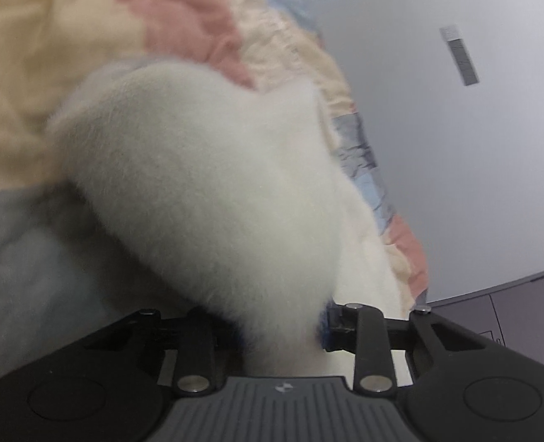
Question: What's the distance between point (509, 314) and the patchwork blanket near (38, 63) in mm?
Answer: 2278 millimetres

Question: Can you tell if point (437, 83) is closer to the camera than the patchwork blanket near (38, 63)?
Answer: no

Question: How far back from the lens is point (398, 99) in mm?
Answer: 1579 millimetres

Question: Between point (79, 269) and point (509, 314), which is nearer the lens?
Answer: point (79, 269)

